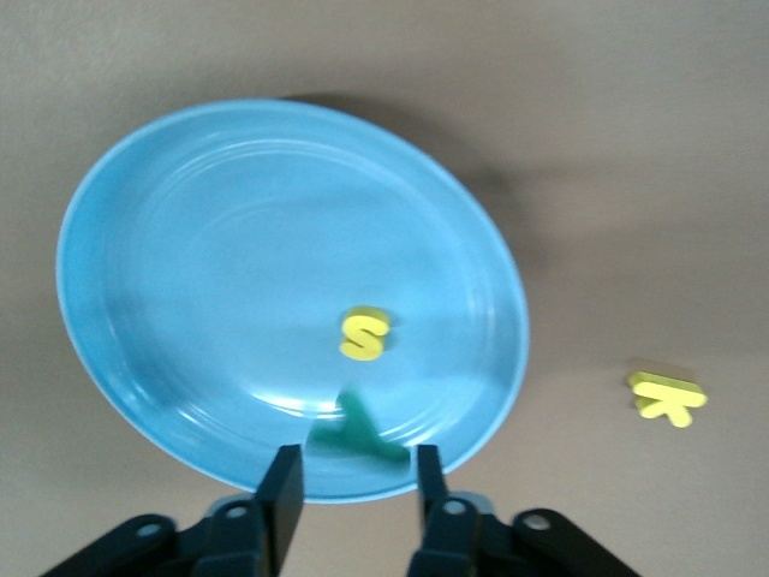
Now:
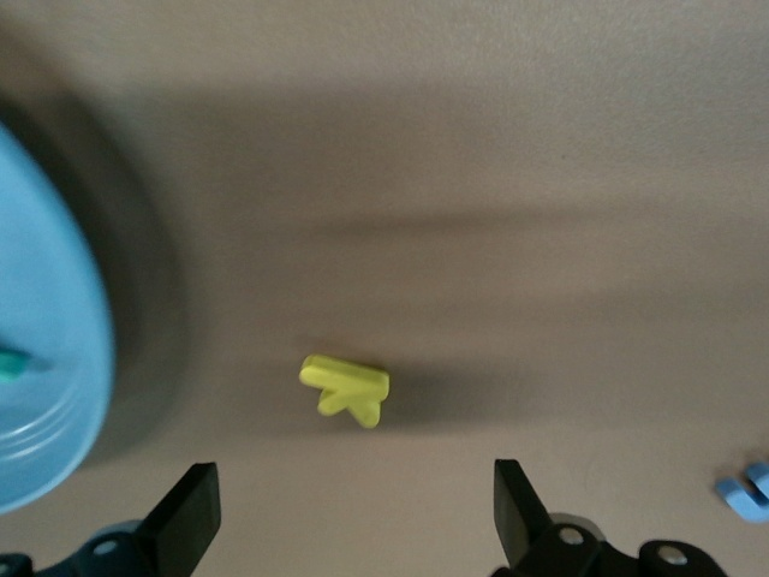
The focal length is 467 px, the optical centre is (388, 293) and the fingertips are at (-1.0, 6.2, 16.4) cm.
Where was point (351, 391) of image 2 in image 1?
[673, 400]
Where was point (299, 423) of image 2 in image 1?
[622, 423]
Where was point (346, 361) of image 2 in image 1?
[665, 376]
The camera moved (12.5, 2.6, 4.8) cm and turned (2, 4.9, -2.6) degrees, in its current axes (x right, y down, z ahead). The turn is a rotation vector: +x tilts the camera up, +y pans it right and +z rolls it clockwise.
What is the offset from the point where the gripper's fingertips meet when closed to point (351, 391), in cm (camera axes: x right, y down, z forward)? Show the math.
In image 1: (673, 400)
Lens distortion: small
Corrected for the turn = (673, 400) rotated by (-2, -4.9, 2.6) degrees = (618, 423)
Shift in x = 618 - 351 = 267 px
Pixels from centre = 618 - 388 = 230 px
Depth = (focal length * move right - pixels from centre * move ahead) / shift = (467 * 12.5 - 230 * 4.8) / 267 = (5837.5 - 1104) / 267 = 4733.5 / 267 = 17.7 cm
Right of the camera = (x - centre x) * depth / focal length = (351 - 388) * 17.7 / 467 = -1.4 cm
Down from the camera = (y - centre y) * depth / focal length = (391 - 293) * 17.7 / 467 = 3.7 cm
Offset = (right, down, depth) - fingertips = (-1.4, 3.7, 17.7) - (-1.0, 6.2, 16.4) = (-0.4, -2.5, 1.3) cm
If I closed now, would that point be between the fingertips? no
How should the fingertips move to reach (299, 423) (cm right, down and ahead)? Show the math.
In image 1: (622, 423)
Lens distortion: small
Corrected for the turn = (622, 423) rotated by (-2, -4.9, 2.6) degrees = (570, 445)
Shift in x = 570 - 299 = 271 px
Pixels from centre = 570 - 388 = 182 px
Depth = (focal length * move right - pixels from centre * move ahead) / shift = (467 * 12.5 - 182 * 4.8) / 271 = (5837.5 - 873.6) / 271 = 4963.9 / 271 = 18.3 cm
Right of the camera = (x - centre x) * depth / focal length = (299 - 388) * 18.3 / 467 = -3.5 cm
Down from the camera = (y - centre y) * depth / focal length = (423 - 293) * 18.3 / 467 = 5.1 cm
Offset = (right, down, depth) - fingertips = (-3.5, 5.1, 18.3) - (-1.0, 6.2, 16.4) = (-2.5, -1.1, 1.9) cm
If I closed now, would that point be between the fingertips? no
